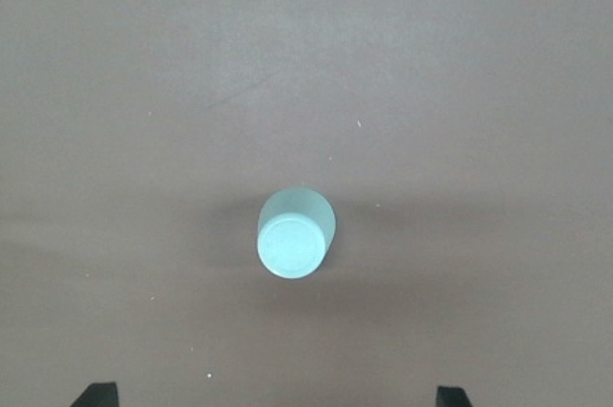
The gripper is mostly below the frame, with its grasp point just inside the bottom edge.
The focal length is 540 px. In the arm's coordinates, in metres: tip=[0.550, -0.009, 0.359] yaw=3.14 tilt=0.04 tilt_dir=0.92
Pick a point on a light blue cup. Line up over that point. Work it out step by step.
Light blue cup: at (297, 222)
Spot straight below the gripper: (309, 227)
Offset right in the picture: about -0.010 m
Offset up in the picture: about 0.005 m
Picture right, in the arm's axes = (cos(yaw), sin(yaw)) = (cos(3.14), sin(3.14)) = (-1.000, 0.002)
Picture up, in the arm's axes = (-sin(yaw), cos(yaw)) = (-0.002, -1.000)
Move = offset right * picture right + offset up * picture up = -0.010 * (-1.000, 0.002) + 0.005 * (-0.002, -1.000) = (0.010, -0.005) m
Target = tip + move = (0.550, -0.009) + (0.010, -0.005) = (0.560, -0.014) m
Distance to move = sqrt(0.010^2 + (-0.005)^2) = 0.011 m
Lined up before the move (within 0.02 m)? 0.011 < 0.02, so yes
